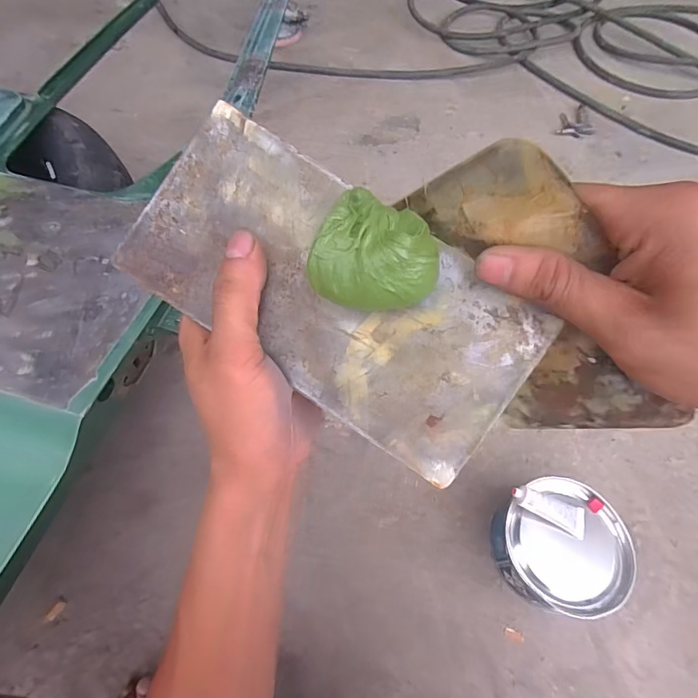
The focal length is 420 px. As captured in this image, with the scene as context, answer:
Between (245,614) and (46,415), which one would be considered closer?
(245,614)

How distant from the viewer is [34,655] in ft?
1.65

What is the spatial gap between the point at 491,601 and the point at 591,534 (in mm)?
152

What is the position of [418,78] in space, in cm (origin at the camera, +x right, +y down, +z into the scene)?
(19.1, -74.5, 116.5)

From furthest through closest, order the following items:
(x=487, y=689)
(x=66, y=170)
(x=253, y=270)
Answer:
(x=66, y=170), (x=487, y=689), (x=253, y=270)

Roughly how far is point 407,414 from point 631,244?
114mm

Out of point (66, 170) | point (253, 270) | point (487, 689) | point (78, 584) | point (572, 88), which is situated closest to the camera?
point (253, 270)

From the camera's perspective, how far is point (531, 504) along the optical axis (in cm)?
52.1

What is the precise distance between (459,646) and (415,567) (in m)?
0.10

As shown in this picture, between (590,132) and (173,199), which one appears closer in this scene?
(173,199)

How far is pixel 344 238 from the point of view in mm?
184

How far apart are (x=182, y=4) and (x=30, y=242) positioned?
4.374 feet

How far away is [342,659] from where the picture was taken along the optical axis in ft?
1.69

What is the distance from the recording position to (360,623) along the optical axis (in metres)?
0.54

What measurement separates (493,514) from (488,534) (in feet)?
0.10

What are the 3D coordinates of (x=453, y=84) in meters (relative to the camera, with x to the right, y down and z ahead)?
(0.281, -0.709, 1.134)

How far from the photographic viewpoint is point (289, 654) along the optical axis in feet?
1.66

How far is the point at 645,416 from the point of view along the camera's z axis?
218 mm

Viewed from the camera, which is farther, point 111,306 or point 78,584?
point 78,584

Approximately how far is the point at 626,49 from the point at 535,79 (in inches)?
11.86

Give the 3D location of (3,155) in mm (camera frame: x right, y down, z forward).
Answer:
(-493, -275, 604)

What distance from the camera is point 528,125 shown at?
3.356 ft

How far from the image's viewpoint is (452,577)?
562 millimetres
